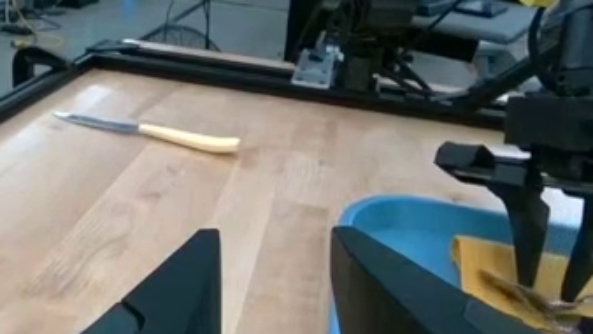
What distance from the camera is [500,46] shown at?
107.4 centimetres

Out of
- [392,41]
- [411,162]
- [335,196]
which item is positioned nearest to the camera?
[335,196]

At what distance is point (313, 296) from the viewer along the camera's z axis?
396 millimetres

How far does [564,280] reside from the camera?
421 millimetres

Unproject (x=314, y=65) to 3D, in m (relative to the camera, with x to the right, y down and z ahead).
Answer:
(0.024, -0.143, 0.808)

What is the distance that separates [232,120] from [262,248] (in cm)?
26.3

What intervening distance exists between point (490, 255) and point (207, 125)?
331 mm

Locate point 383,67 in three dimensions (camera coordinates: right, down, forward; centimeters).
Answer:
(11.4, -13.4, 78.0)

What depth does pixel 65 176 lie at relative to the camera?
19.37 inches

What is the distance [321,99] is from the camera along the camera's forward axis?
0.770m

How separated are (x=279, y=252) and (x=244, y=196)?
87 mm

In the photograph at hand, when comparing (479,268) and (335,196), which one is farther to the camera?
(335,196)

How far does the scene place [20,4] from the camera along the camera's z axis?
3959mm

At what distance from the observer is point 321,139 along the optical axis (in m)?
0.657

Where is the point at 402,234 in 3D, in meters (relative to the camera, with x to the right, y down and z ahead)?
(0.086, 0.056, 0.491)

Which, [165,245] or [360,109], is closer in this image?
[165,245]

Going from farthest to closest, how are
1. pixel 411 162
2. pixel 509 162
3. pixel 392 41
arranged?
1. pixel 392 41
2. pixel 411 162
3. pixel 509 162

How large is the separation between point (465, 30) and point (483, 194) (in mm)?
593

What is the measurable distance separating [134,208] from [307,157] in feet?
0.687

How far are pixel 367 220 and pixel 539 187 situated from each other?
128mm

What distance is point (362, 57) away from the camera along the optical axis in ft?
2.496

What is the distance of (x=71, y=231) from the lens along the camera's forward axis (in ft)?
1.371

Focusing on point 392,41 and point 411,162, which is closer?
point 411,162
